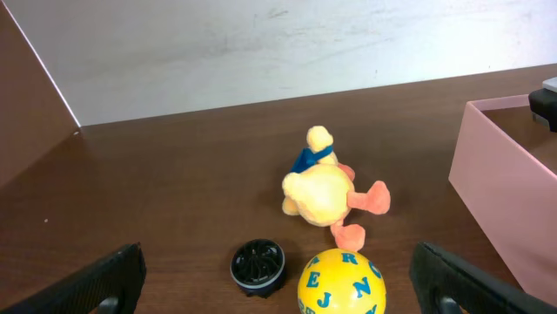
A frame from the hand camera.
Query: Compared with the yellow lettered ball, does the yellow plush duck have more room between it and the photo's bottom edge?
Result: yes
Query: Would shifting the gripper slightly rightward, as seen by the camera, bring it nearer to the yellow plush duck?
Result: yes
